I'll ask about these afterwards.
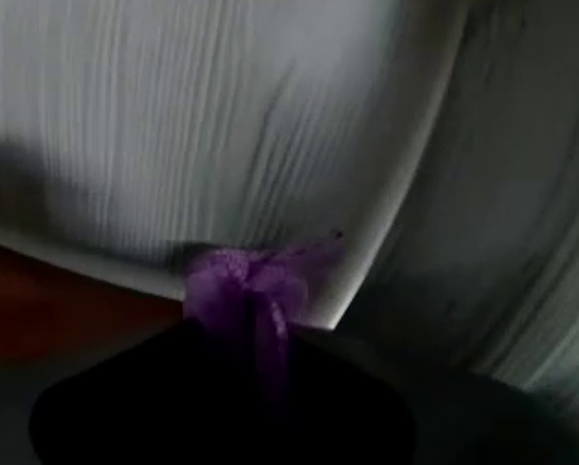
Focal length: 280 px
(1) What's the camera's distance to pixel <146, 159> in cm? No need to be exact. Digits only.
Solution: 11
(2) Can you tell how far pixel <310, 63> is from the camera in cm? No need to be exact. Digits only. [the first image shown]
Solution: 9
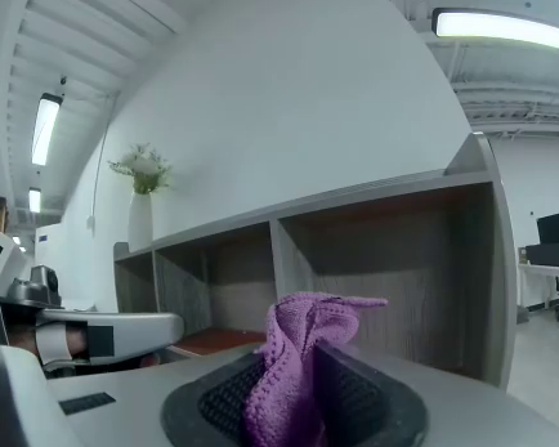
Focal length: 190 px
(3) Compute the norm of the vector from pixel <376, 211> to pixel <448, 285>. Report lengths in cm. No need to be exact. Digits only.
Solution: 17
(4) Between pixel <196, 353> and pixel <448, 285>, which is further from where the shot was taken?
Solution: pixel <196, 353>
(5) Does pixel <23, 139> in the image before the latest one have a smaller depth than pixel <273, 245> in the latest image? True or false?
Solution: True.
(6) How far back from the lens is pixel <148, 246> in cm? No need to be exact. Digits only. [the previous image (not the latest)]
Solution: 13
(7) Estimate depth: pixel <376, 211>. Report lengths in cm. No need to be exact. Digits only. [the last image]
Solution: 24
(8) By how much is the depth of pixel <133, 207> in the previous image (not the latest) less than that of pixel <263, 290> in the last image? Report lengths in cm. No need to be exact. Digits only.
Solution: 27
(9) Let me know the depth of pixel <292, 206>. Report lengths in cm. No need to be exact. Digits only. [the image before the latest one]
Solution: 13
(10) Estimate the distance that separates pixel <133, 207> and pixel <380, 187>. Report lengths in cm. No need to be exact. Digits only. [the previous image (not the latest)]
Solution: 12
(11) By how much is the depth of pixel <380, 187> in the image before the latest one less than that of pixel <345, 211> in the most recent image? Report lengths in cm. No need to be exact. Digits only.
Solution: 10
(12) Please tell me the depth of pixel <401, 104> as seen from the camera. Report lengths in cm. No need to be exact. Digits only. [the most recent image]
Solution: 31
